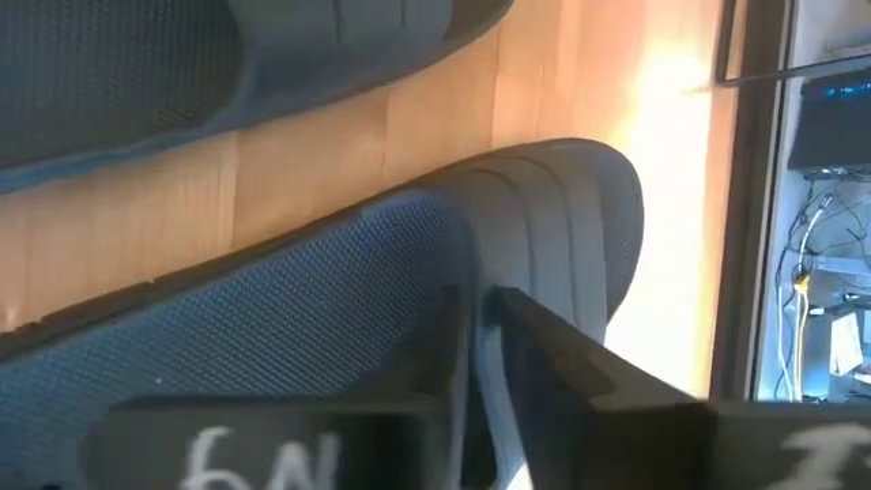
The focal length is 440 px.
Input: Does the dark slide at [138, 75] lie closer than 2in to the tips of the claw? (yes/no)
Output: No.
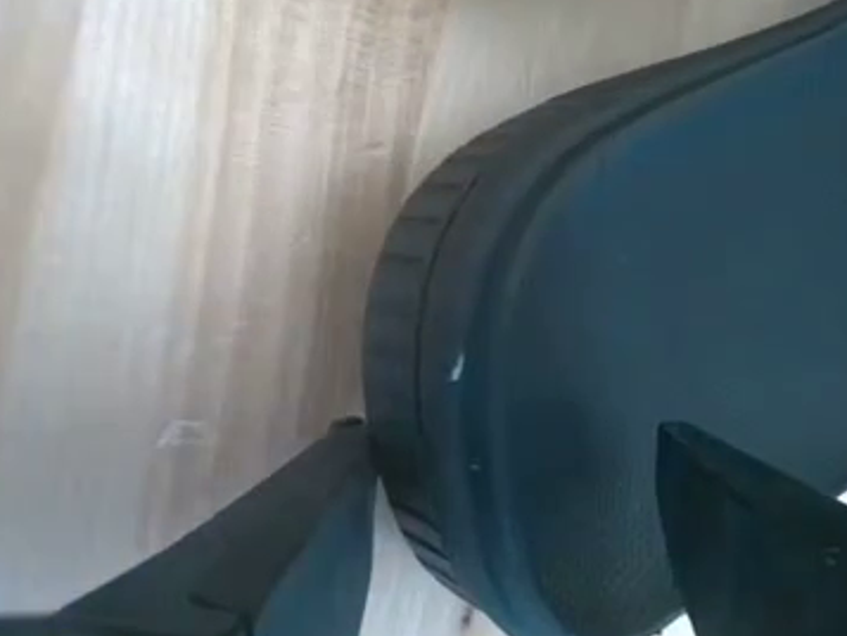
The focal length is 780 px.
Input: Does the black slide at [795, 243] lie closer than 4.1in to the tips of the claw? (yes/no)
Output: Yes.
